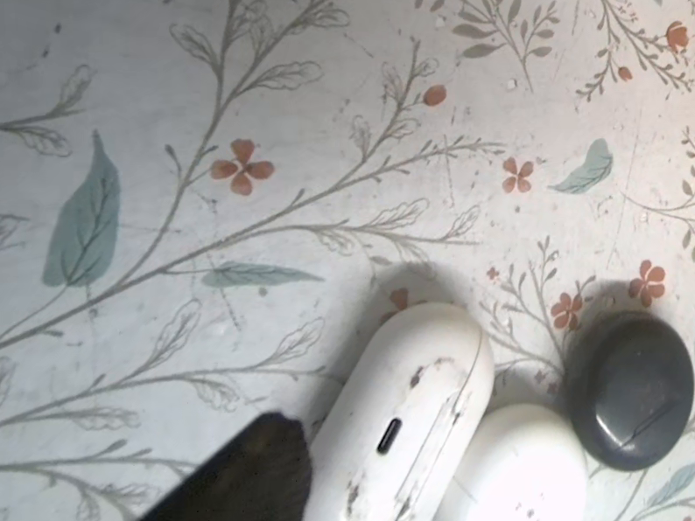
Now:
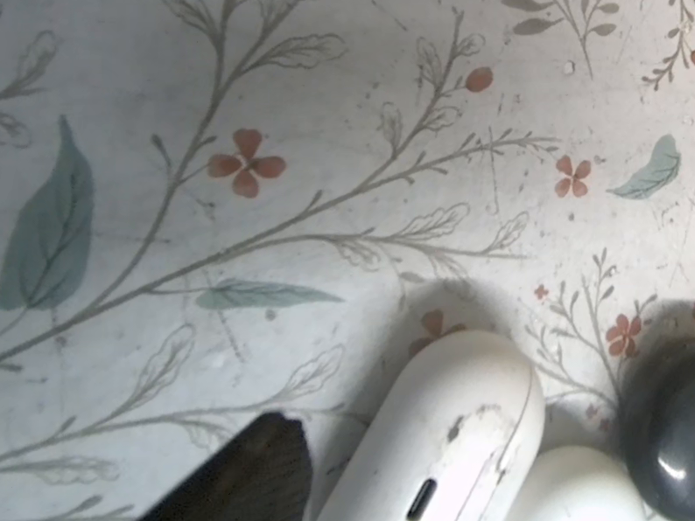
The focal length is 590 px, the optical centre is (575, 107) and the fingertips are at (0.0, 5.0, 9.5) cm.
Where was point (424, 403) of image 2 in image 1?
[390, 356]
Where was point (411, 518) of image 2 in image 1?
[381, 451]
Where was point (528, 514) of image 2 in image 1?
[482, 455]
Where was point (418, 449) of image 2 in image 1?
[386, 394]
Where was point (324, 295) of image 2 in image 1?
[307, 276]
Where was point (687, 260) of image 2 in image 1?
[621, 245]
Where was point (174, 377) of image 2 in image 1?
[184, 342]
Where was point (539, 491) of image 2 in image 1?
[492, 437]
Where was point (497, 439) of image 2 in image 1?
[452, 386]
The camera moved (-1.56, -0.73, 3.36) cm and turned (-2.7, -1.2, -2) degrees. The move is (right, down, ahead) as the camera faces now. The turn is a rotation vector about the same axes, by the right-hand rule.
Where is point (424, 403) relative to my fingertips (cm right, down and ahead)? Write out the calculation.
Match in image 1: (390, 356)
Lens distortion: small
With the camera's turn undone = (390, 356) rotated by (2.7, 1.2, 2) degrees = (399, 316)
Disparity in y = 316 − 403 = -87 px
Pixels from centre = 316 − 107 = 209 px
Depth = (focal length × move down − pixels from centre × move ahead) ÷ disparity = (590 × (-0.73) − 209 × 3.36) ÷ (-87) = (-430.7 − 702.24) ÷ (-87) = -1132.94 ÷ (-87) = 13.0 cm
Right of the camera ≈ -3.3 cm
Down from the camera ≈ 6.1 cm
From the fingertips = (right, down, depth) − fingertips = (-3.3, 6.1, 13.0) − (0.0, 5.0, 9.5) = (-3.3, 1.1, 3.5) cm
Between the fingers? no
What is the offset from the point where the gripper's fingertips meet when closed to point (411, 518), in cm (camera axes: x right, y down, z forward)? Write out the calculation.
Match in image 1: (381, 451)
Lens distortion: small
With the camera's turn undone = (381, 451) rotated by (2.7, 1.2, 2) degrees = (388, 406)
Disparity in y = 406 − 518 = -112 px
Pixels from centre = 406 − 107 = 299 px
Depth = (focal length × move down − pixels from centre × move ahead) ÷ disparity = (590 × (-0.73) − 299 × 3.36) ÷ (-112) = (-430.7 − 1004.64) ÷ (-112) = -1435.34 ÷ (-112) = 12.8 cm
Right of the camera ≈ -3.6 cm
Down from the camera ≈ 8.4 cm
From the fingertips = (right, down, depth) − fingertips = (-3.6, 8.4, 12.8) − (0.0, 5.0, 9.5) = (-3.6, 3.4, 3.3) cm
Between the fingers? no
